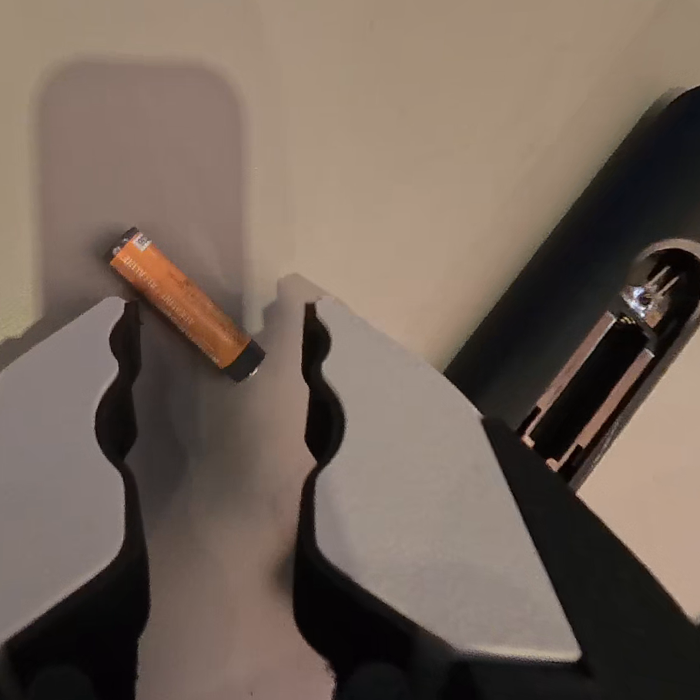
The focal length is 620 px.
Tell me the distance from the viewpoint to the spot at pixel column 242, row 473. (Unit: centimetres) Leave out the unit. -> 15.3
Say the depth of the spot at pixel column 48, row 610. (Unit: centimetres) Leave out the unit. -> 6.2
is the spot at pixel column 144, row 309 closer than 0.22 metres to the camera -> yes
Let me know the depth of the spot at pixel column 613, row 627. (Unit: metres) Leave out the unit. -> 0.073
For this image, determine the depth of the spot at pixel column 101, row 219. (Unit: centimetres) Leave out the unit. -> 13.6
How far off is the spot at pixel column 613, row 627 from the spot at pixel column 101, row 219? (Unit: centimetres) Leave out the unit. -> 12.2
